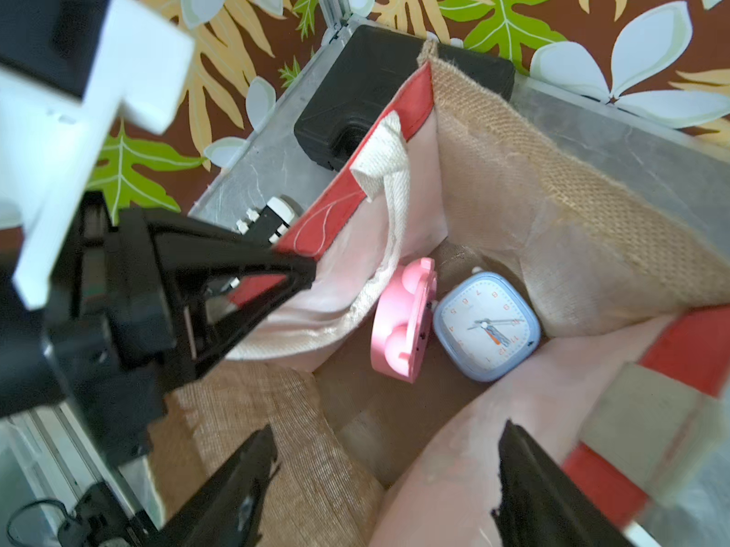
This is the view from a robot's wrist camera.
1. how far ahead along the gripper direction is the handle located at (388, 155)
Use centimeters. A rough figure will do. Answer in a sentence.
Ignoring sideways offset, the handle located at (388, 155) is ahead of the fingertips along the tool axis by 11 centimeters.
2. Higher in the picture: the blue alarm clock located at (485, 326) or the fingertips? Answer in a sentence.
In the picture, the blue alarm clock located at (485, 326) appears higher than the fingertips.
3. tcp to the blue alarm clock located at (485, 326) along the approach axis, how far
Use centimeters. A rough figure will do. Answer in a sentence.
The gripper's remaining advance to be level with the blue alarm clock located at (485, 326) is 20 centimeters.
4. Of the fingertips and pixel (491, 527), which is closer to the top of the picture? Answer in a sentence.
The fingertips are nearer the top of the picture than pixel (491, 527).
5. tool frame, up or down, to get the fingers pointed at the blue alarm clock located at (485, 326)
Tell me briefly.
Move the gripper down.
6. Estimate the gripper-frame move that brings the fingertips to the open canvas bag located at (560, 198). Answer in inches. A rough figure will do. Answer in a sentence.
It's 4 inches to the right, 2 inches up and 4 inches forward in the gripper's frame.
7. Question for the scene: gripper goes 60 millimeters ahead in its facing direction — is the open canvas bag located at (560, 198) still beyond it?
yes
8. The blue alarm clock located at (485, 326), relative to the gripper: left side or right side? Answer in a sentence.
To center on the blue alarm clock located at (485, 326), the arm must translate right.
